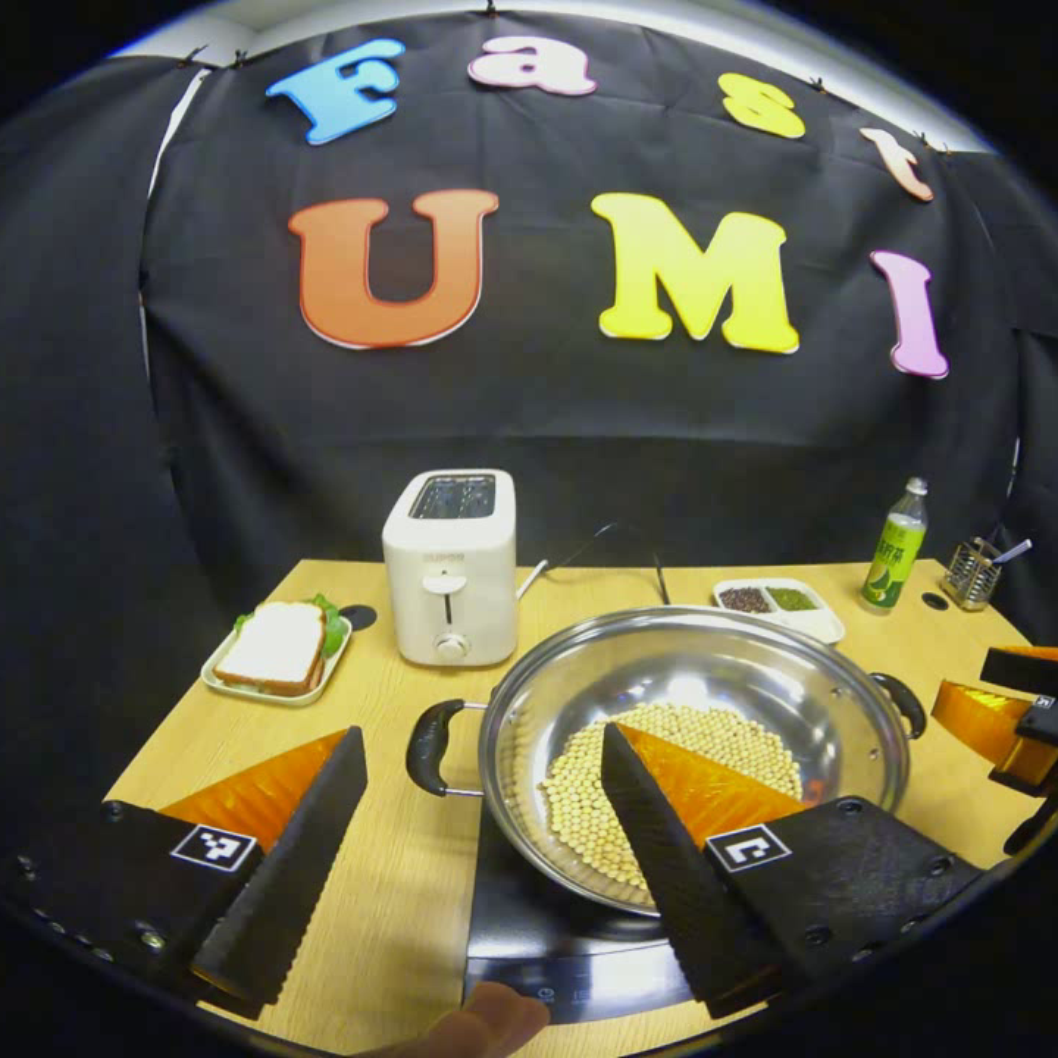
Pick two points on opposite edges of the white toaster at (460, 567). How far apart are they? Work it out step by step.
Real size ≈ 11.3 cm
Endpoints: (389, 570), (517, 566)
Size in the image = √((517 - 389)² + (570 - 566)²) = 128 px
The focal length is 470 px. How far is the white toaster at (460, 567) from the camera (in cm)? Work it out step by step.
Depth = focal length · real size / size in the image = 470 · 11.3 / 128 = 41.5 cm
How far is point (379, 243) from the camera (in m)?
0.534
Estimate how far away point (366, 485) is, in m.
0.682
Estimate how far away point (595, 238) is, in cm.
53.8
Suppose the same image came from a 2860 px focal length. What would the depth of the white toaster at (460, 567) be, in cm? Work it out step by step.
Depth = focal length · real size / size in the image = 2860 · 11.3 / 128 = 252.5 cm
